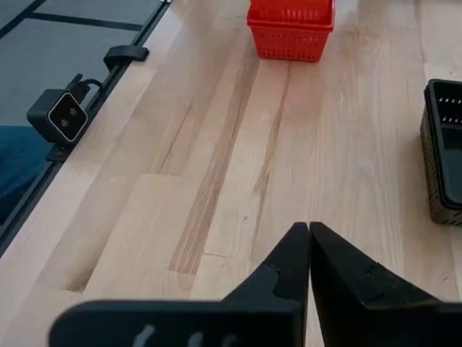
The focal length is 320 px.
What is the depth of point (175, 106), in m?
0.404
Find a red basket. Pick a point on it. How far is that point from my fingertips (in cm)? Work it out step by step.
Where the fingertips would meet: pixel (308, 235), depth ≈ 10.9 cm
Red basket: pixel (287, 40), depth ≈ 42.0 cm
Ahead = object depth − fingertip depth = 42.0 − 10.9 = 31.1 cm
Right of the fingertips ≈ 0.3 cm
Down from the fingertips ≈ -20.3 cm
Total distance = √(ahead² + right² + down²) = √(31.1² + 0.3² + (-20.3)²) = 37.1 cm
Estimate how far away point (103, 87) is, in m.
0.423
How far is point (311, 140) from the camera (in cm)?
37.3
